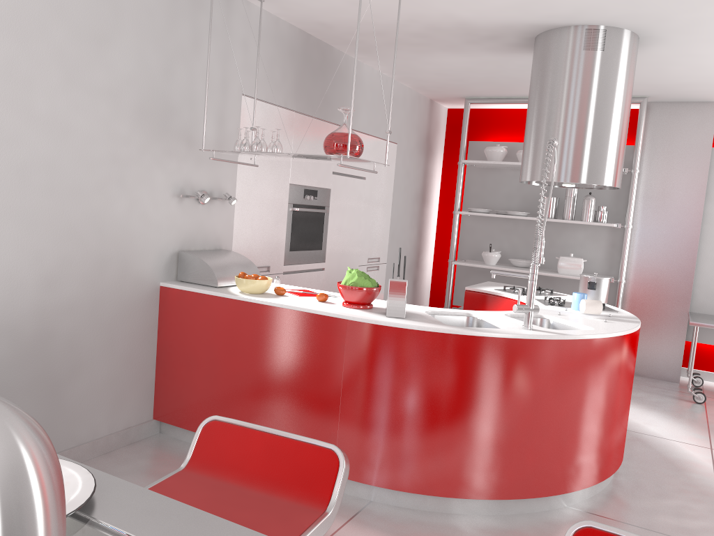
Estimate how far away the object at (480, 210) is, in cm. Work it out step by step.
Endpoints: (467, 209), (490, 211)
Real span ≈ 23.5 cm
Apparent span = √((490 − 467)² + (211 − 209)²) = 23 px
Focal length ≈ 620 px
Depth = focal length × real span / apparent span = 620 × 23.5 / 23 = 633.5 cm
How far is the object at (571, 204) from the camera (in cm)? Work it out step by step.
Endpoints: (572, 187), (568, 220)
Real span ≈ 31.0 cm
Apparent span = √((572 − 568)² + (220 − 187)²) = 33 px
Depth = focal length × real span / apparent span = 620 × 31.0 / 33 = 582.4 cm
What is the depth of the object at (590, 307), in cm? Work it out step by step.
Endpoints: (579, 306), (603, 307)
Real span ≈ 13.6 cm
Apparent span = √((603 − 579)² + (307 − 306)²) = 24 px
Depth = focal length × real span / apparent span = 620 × 13.6 / 24 = 351.3 cm
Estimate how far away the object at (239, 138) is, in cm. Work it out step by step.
Endpoints: (239, 128), (238, 151)
Real span ≈ 12.9 cm
Apparent span = √((239 − 238)² + (151 − 128)²) = 23 px
Depth = focal length × real span / apparent span = 620 × 12.9 / 23 = 347.7 cm
